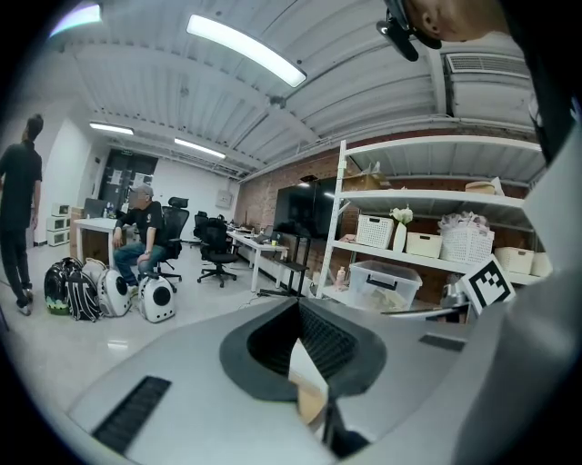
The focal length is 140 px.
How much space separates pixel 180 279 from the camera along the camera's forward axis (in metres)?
1.636

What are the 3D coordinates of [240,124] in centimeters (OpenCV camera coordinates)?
(-102.0, -207.2, 215.3)

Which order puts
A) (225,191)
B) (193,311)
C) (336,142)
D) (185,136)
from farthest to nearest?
(225,191) > (185,136) > (336,142) > (193,311)

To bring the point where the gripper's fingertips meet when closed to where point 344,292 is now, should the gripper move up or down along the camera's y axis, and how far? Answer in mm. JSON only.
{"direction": "down", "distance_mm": 463}

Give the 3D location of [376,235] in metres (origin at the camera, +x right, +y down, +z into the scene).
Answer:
(0.592, 0.025, 0.903)

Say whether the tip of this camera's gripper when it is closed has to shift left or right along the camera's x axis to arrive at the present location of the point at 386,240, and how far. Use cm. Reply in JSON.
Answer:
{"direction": "right", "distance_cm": 63.9}

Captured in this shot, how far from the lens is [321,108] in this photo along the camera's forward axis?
63.94 inches

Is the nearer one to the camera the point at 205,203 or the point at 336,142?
the point at 336,142

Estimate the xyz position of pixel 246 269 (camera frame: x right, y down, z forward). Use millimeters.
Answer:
(-1038, 829, 2913)

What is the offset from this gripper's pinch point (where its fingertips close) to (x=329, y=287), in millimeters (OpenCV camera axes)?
(315, 443, 1051)

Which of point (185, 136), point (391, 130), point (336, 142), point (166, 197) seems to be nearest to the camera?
point (391, 130)

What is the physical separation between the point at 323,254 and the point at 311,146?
6.437ft

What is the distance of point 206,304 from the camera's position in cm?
134.3

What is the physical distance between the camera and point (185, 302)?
123.4 cm

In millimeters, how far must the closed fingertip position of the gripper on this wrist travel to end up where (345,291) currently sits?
1173

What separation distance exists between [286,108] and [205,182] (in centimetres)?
359.6

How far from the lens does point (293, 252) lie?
2.239 metres

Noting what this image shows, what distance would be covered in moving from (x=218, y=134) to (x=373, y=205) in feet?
10.977

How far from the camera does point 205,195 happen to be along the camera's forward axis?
3.987 metres

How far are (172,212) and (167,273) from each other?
0.867 meters

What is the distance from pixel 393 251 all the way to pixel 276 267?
82.47 inches

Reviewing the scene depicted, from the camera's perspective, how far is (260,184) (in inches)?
143.25

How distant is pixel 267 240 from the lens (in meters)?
2.333

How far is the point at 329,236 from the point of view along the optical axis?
1163mm

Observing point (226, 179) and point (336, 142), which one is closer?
point (336, 142)

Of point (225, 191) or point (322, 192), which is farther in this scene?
point (225, 191)

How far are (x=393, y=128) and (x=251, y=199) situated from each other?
3624 millimetres
